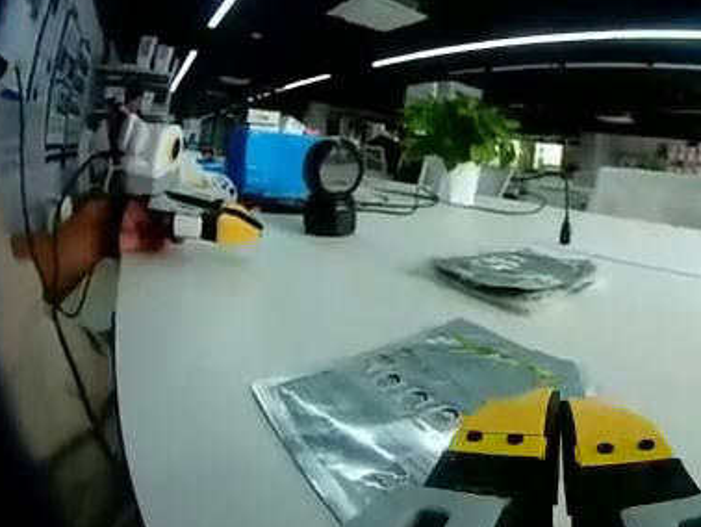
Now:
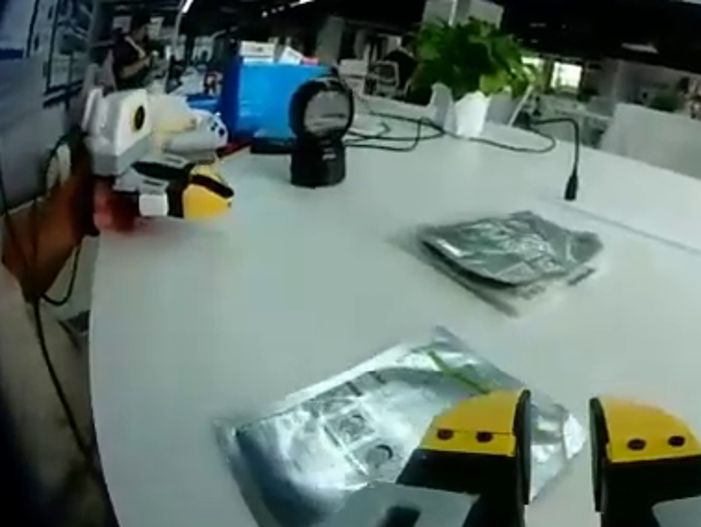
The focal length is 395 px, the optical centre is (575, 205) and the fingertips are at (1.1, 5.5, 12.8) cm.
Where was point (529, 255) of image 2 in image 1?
[533, 275]
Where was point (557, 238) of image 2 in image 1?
[555, 267]
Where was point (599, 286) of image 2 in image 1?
[598, 298]
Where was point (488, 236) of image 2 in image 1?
[495, 265]
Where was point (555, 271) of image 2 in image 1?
[558, 284]
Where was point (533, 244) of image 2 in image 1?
[535, 270]
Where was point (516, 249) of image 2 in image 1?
[521, 273]
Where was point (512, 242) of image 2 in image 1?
[517, 268]
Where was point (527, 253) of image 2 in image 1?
[531, 274]
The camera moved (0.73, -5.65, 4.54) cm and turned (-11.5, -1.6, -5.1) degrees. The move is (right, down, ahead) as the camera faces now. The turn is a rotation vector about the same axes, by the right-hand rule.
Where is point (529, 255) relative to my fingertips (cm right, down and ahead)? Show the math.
In image 1: (533, 275)
Lens distortion: small
Corrected for the turn = (533, 275) rotated by (11.5, 1.6, 5.1) degrees = (542, 192)
Disparity in y = 192 − 255 = -63 px
Pixels from centre = 192 − 205 = -13 px
Depth = (focal length × move down − pixels from centre × move ahead) / disparity = (395 × (-5.65) − (-13) × 4.54) / (-63) = (-2231.75 − (-59.02)) / (-63) = -2172.73 / (-63) = 34.5 cm
Right of the camera = (x − centre x) × depth / focal length = (529 − 575) × 34.5 / 395 = -4.0 cm
Down from the camera = (y − centre y) × depth / focal length = (255 − 205) × 34.5 / 395 = 4.4 cm
From the fingertips = (right, down, depth) − fingertips = (-4.0, 4.4, 34.5) − (1.1, 5.5, 12.8) = (-5.1, -1.1, 21.7) cm
Would closing now pinch that exact spot? no
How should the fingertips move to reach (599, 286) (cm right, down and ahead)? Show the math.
In image 1: (598, 298)
Lens distortion: small
Corrected for the turn = (598, 298) rotated by (11.5, 1.6, 5.1) degrees = (604, 219)
Disparity in y = 219 − 286 = -67 px
Pixels from centre = 219 − 205 = 14 px
Depth = (focal length × move down − pixels from centre × move ahead) / disparity = (395 × (-5.65) − 14 × 4.54) / (-67) = (-2231.75 − 63.56) / (-67) = -2295.31 / (-67) = 34.3 cm
Right of the camera ≈ 2.2 cm
Down from the camera ≈ 7.1 cm
From the fingertips = (right, down, depth) − fingertips = (2.2, 7.1, 34.3) − (1.1, 5.5, 12.8) = (1.1, 1.6, 21.5) cm
Would closing now pinch that exact spot? no
